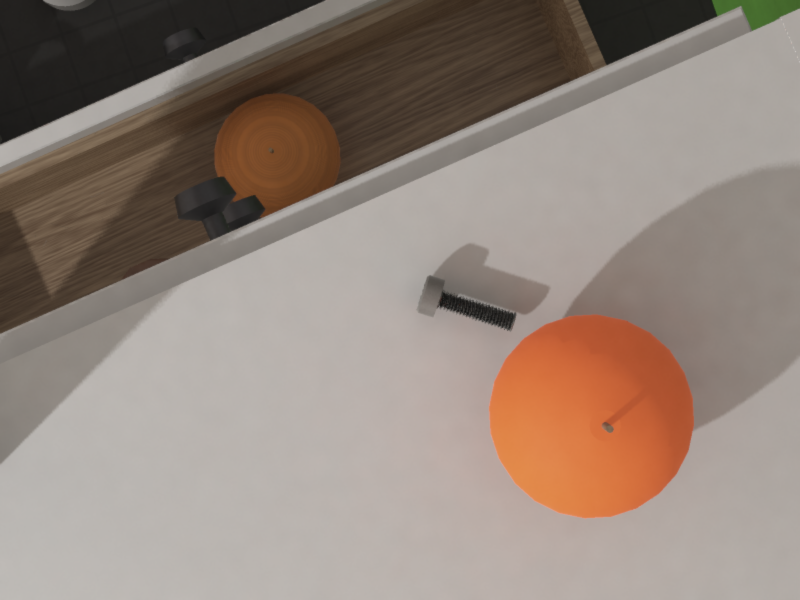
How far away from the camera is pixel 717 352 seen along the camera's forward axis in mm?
509

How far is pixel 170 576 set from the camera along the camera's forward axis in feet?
1.675

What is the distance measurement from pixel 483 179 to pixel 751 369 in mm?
127

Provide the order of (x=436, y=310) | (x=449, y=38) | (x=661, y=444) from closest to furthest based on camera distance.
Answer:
(x=661, y=444)
(x=436, y=310)
(x=449, y=38)

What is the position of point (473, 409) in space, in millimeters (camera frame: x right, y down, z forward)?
(29, 42, 510)

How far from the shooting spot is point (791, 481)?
510 mm

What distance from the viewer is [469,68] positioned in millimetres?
880

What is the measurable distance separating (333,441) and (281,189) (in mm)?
330

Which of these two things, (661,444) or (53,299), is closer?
(661,444)

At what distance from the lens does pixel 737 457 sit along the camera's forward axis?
1.673 ft

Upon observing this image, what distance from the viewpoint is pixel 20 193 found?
2.747ft

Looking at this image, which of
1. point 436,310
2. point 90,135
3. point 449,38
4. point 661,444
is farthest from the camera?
point 449,38

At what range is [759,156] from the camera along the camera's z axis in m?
0.508

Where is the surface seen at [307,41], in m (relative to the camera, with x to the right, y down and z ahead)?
(-0.056, -0.156, 0.793)

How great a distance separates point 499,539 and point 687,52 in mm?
206

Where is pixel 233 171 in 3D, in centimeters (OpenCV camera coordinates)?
(-10.3, -8.0, 81.5)

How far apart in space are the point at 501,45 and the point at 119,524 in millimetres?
483

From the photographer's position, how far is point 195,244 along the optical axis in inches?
34.69

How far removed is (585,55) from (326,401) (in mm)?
373

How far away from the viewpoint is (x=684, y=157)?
50.8 centimetres

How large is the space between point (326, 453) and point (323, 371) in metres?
0.032

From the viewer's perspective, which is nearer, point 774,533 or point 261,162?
point 774,533
